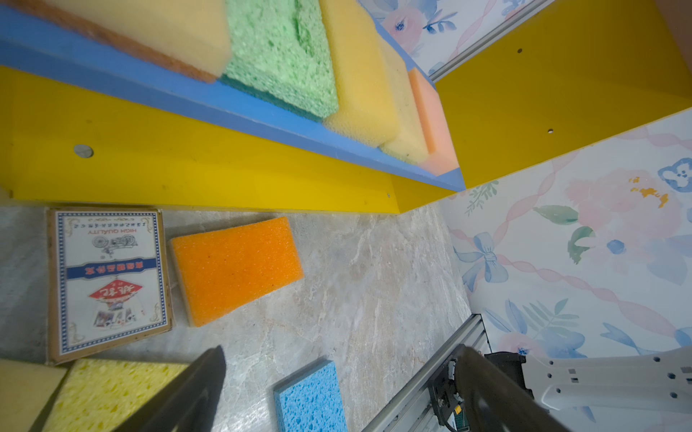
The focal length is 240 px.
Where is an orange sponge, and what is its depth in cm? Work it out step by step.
Position in the image: (234, 264)
Opposite edges: (180, 283), (298, 255)
Apparent span = √((298 − 180)² + (283 − 255)²) = 121 px
Actual span ≈ 11.5 cm
Depth = focal length × actual span / apparent span = 240 × 11.5 / 121 = 22.8 cm
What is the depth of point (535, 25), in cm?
35.8
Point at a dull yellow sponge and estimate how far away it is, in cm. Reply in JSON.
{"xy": [407, 147], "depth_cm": 22.5}
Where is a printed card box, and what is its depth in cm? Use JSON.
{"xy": [109, 294], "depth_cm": 16.0}
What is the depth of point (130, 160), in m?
0.193
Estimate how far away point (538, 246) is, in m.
0.648
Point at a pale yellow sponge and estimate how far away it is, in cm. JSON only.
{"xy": [366, 117], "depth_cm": 17.0}
